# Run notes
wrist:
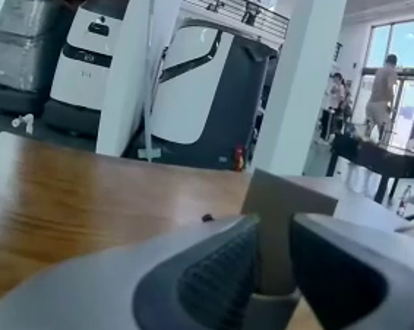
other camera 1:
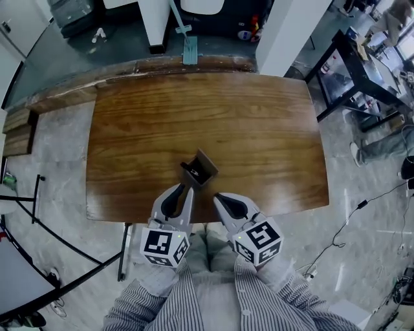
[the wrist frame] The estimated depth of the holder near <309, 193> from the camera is 17.8 centimeters.
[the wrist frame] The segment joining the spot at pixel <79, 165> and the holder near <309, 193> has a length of 45.1 centimeters.
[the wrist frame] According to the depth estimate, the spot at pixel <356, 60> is 516.0 centimeters from the camera.
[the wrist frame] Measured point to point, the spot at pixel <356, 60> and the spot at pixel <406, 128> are 260.0 centimeters apart.
